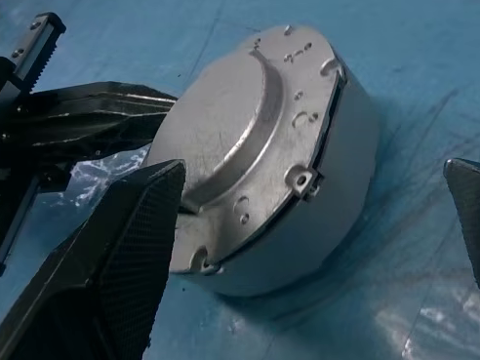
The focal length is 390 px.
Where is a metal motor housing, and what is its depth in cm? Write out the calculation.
Pixel: (274, 128)
Edge pixels: (176, 273), (344, 64)
Size in pixels = sqrt((344 - 176)^2 + (273 - 64)^2) = 268 px
Real size ≈ 8.0 cm
Distance from the camera = focal length * real size / size in pixels = 390 * 8.0 / 268 = 11.6 cm
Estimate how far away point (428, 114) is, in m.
0.15
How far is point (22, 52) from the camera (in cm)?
17.4
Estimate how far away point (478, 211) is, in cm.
8.6
